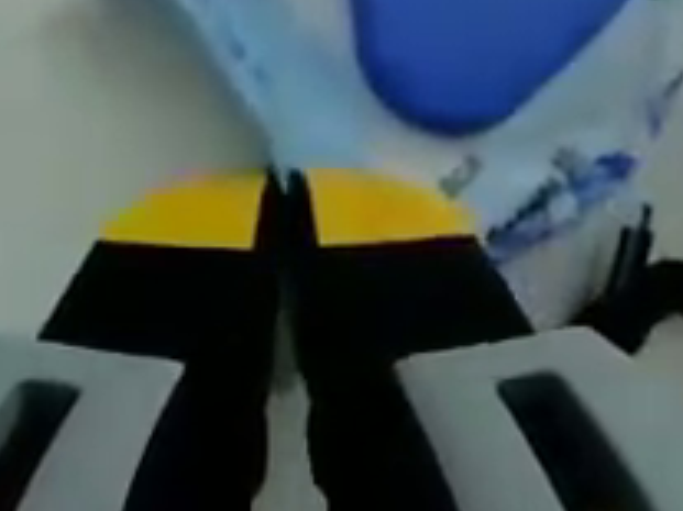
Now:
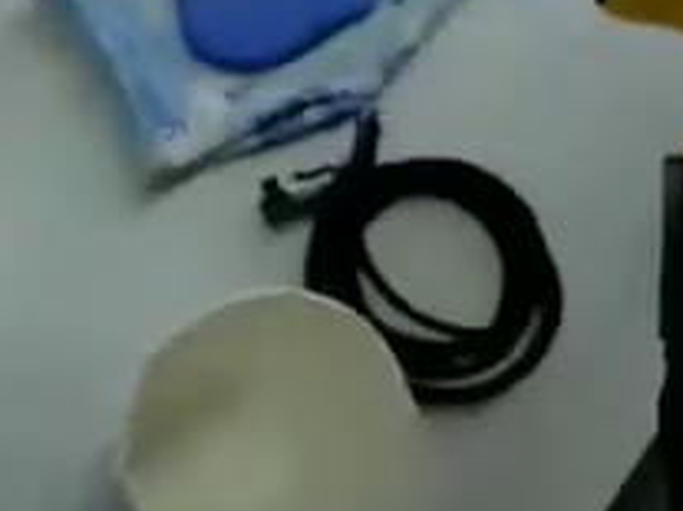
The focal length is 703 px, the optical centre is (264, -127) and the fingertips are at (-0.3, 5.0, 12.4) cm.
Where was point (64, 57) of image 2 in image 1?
[143, 97]
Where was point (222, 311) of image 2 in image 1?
out of view
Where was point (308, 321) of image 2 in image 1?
out of view
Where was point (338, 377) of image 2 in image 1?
out of view
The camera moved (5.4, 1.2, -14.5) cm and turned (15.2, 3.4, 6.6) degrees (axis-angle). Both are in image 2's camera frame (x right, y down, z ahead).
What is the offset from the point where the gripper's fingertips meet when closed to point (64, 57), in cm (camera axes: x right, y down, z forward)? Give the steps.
In image 1: (143, 97)
Lens distortion: noticeable, but triangulation still works here
Without the rotation = (143, 97) rotated by (-15.2, -3.4, -6.6) degrees = (122, 349)
Disparity in y = 349 − 57 = 292 px
Pixels from centre = 349 − (-127) = 476 px
Depth = (focal length × move down − pixels from centre × move ahead) / disparity = (703 × 1.2 − 476 × (-14.5)) / 292 = (843.6 − (-6902)) / 292 = 7745.6 / 292 = 26.5 cm
Right of the camera ≈ -8.0 cm
Down from the camera ≈ 7.3 cm
From the fingertips = (right, down, depth) − fingertips = (-8.0, 7.3, 26.5) − (-0.3, 5.0, 12.4) = (-7.7, 2.3, 14.1) cm
Between the fingers? no
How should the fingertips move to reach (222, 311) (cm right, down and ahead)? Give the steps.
In image 1: out of view, so can't triangulate
Depth by eye ≈ 13.9 cm
Right of the camera ≈ -1.0 cm
Down from the camera ≈ 10.1 cm
From the fingertips = (right, down, depth) − fingertips = (-1.0, 10.1, 13.9) − (-0.3, 5.0, 12.4) = (-0.7, 5.1, 1.5) cm
Between the fingers? no
